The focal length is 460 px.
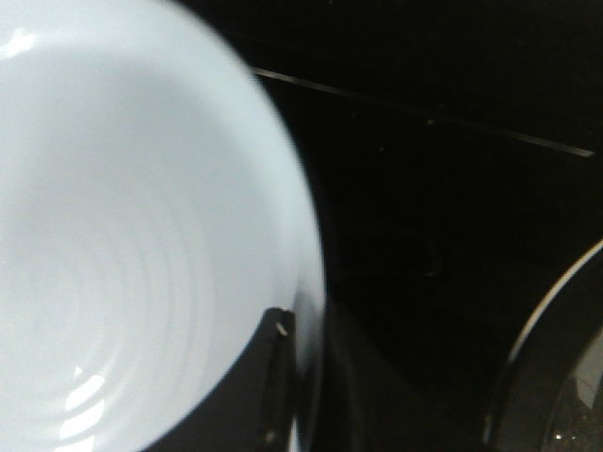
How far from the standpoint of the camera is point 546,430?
4.51 inches

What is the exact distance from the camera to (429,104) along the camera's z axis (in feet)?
0.438

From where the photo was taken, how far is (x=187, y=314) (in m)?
0.136

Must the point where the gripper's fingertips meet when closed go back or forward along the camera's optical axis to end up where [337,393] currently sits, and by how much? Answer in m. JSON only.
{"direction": "back", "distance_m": 0.024}

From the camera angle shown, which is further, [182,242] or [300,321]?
[182,242]

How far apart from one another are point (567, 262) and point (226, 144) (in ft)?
0.328

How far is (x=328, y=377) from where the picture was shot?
103mm

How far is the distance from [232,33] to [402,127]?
6.1 cm

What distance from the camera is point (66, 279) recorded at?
0.146 metres

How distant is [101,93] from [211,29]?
0.134ft

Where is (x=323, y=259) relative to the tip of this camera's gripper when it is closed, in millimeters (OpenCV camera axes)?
(4, -19, 20)

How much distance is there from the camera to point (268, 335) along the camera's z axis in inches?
3.78

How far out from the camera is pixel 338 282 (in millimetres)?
135

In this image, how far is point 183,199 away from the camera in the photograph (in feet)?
0.463

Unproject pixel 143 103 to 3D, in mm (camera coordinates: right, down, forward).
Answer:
(-49, -35, 146)

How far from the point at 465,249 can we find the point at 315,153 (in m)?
0.051

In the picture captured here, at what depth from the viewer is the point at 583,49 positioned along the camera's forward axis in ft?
0.419

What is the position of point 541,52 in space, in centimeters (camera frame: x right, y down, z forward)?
(6.7, -4.5, 13.0)

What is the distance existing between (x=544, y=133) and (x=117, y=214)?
0.127m

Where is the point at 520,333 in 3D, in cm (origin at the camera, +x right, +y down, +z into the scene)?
(5.9, 3.2, 12.5)

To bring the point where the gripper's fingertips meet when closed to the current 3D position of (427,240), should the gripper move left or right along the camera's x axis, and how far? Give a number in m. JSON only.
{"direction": "right", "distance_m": 0.033}

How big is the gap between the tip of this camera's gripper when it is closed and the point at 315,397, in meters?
0.014

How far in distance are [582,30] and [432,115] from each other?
4.6 centimetres
